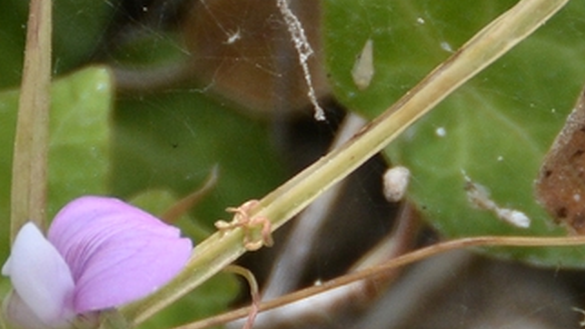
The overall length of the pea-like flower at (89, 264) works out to 1.5 cm.
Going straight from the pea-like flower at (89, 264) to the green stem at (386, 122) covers 3.7 cm.
